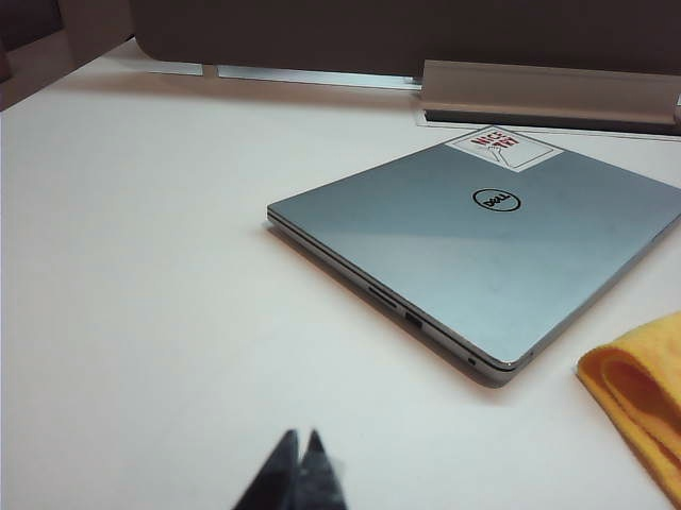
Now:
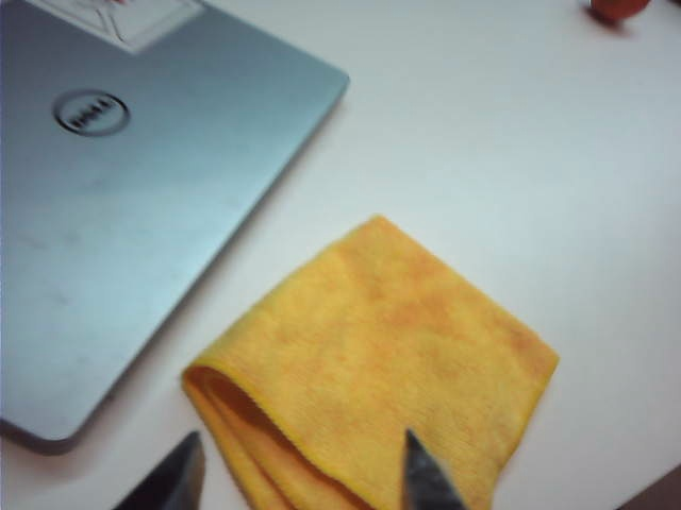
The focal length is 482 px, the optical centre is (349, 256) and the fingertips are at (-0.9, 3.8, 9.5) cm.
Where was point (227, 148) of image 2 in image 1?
[598, 227]
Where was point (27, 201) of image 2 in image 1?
[461, 238]
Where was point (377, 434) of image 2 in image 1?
out of view
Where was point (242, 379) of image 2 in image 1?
[645, 360]
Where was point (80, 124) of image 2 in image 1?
[490, 205]
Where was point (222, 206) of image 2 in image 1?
[601, 259]
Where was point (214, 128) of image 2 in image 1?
[586, 215]
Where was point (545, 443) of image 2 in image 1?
out of view
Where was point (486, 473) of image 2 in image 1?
out of view
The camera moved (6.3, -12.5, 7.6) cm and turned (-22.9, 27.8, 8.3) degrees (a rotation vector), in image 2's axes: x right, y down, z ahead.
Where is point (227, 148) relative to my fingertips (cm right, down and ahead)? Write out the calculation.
Match in image 1: (598, 227)
Lens distortion: small
Without the rotation = (598, 227) rotated by (22.9, -27.8, -8.3) degrees = (335, 10)
Shift in y = 10 - 148 = -138 px
Pixels from centre = 10 - 256 = -246 px
Depth = (focal length × move down - pixels from centre × move ahead) / shift = (482 × (-12.5) - (-246) × 7.6) / (-138) = (-6025 - (-1869.6)) / (-138) = -4155.4 / (-138) = 30.1 cm
Right of the camera = (x - centre x) × depth / focal length = (227 - 349) × 30.1 / 482 = -7.6 cm
Down from the camera = (y - centre y) × depth / focal length = (148 - 256) × 30.1 / 482 = -6.7 cm
Offset = (right, down, depth) - fingertips = (-7.6, -6.7, 30.1) - (-0.9, 3.8, 9.5) = (-6.7, -10.5, 20.6) cm
Would the fingertips close on that exact spot? no
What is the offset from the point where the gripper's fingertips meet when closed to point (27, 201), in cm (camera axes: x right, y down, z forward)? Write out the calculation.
Match in image 1: (461, 238)
Lens distortion: small
Without the rotation = (461, 238) rotated by (22.9, -27.8, -8.3) degrees = (199, 26)
Shift in y = 26 - 201 = -175 px
Pixels from centre = 26 - 256 = -230 px
Depth = (focal length × move down - pixels from centre × move ahead) / shift = (482 × (-12.5) - (-230) × 7.6) / (-175) = (-6025 - (-1748)) / (-175) = -4277 / (-175) = 24.4 cm
Right of the camera = (x - centre x) × depth / focal length = (27 - 349) × 24.4 / 482 = -16.3 cm
Down from the camera = (y - centre y) × depth / focal length = (201 - 256) × 24.4 / 482 = -2.8 cm
Offset = (right, down, depth) - fingertips = (-16.3, -2.8, 24.4) - (-0.9, 3.8, 9.5) = (-15.4, -6.6, 14.9) cm
Would the fingertips close on that exact spot? no
